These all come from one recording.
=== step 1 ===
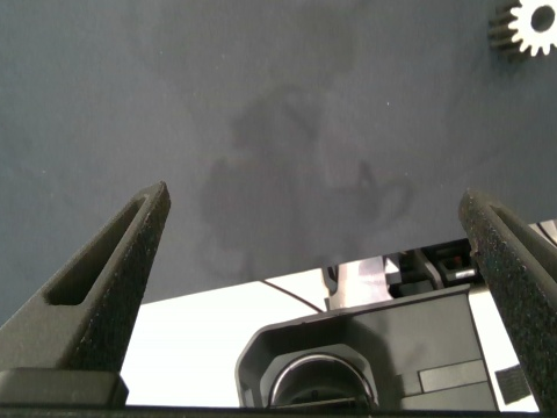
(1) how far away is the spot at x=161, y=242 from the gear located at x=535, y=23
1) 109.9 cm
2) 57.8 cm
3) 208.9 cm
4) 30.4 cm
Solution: 4
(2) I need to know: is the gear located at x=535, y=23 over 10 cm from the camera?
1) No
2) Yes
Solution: 2
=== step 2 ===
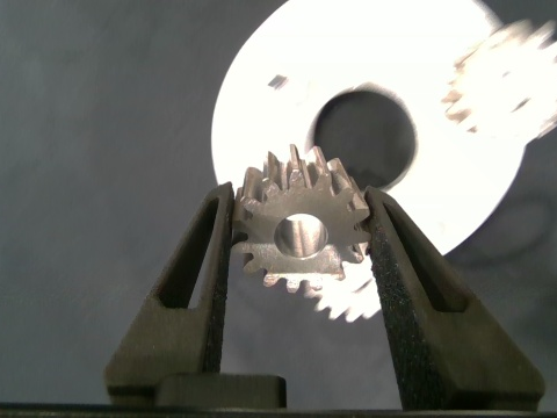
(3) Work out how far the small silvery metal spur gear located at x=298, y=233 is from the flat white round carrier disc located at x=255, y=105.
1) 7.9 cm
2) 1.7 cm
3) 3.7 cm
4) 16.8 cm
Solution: 1
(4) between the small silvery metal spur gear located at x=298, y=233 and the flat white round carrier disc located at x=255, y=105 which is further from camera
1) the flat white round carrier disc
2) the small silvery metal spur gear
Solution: 1
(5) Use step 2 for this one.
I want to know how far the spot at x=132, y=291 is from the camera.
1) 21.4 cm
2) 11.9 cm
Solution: 1
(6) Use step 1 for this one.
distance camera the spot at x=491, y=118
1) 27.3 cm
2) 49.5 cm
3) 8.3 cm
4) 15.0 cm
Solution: 1
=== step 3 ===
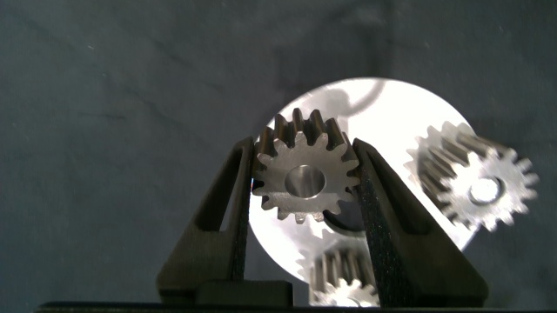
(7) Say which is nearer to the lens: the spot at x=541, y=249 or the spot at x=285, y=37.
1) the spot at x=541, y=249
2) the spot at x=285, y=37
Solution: 2
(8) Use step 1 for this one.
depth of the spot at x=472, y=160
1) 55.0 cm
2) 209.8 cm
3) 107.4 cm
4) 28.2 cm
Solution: 4
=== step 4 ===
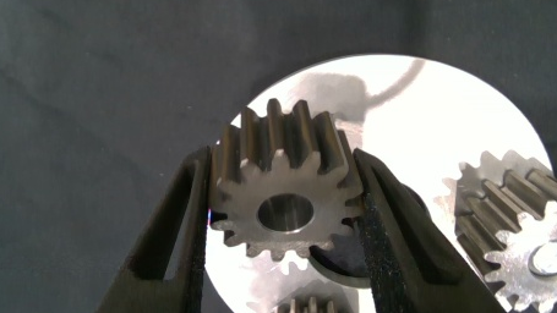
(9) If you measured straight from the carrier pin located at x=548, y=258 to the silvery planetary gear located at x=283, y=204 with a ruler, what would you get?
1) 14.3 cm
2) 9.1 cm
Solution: 2
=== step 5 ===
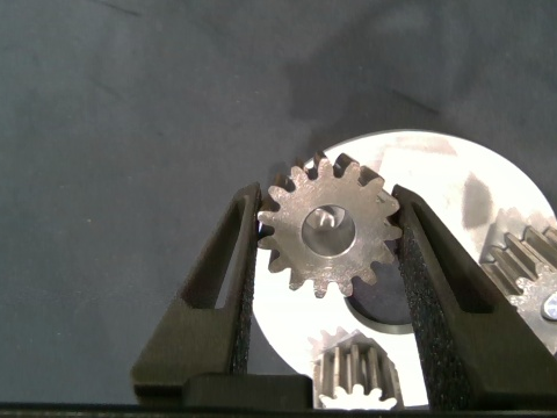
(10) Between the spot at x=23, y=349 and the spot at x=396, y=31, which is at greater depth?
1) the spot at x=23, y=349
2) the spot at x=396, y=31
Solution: 1
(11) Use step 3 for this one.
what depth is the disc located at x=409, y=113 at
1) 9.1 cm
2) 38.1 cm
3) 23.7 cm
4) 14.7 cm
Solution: 4
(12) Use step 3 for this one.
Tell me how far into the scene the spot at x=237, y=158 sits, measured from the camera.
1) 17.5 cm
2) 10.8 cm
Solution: 2
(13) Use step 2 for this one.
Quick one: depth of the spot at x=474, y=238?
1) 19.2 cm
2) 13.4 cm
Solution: 1
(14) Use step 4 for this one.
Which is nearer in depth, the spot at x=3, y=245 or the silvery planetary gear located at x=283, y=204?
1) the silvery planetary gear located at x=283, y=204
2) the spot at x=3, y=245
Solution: 1
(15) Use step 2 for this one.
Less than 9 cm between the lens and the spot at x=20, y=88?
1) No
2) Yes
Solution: 1
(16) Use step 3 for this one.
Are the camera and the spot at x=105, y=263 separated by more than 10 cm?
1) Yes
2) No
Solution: 1
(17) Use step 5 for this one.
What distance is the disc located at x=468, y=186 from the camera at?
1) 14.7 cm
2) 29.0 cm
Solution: 1
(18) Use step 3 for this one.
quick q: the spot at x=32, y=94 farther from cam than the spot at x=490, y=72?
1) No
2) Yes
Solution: 2
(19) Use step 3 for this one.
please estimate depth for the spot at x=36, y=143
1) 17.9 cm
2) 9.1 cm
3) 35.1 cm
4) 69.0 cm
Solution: 1
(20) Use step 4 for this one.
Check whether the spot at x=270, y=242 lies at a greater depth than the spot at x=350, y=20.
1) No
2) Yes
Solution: 1
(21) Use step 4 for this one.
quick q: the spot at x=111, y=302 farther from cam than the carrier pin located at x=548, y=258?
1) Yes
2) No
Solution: 2
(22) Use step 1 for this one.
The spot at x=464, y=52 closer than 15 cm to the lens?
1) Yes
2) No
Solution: 2
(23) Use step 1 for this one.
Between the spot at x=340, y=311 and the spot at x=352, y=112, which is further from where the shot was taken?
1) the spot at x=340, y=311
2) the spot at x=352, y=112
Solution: 1
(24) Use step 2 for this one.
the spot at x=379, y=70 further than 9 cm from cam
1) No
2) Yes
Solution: 2
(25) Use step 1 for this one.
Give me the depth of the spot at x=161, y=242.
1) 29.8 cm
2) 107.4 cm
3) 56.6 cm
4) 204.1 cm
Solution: 1
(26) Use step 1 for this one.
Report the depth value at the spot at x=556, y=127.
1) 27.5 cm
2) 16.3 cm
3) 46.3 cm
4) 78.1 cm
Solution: 1
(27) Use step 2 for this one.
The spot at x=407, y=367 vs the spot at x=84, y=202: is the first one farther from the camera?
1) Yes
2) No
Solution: 2
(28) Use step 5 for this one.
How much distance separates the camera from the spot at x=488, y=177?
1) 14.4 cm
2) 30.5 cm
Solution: 1
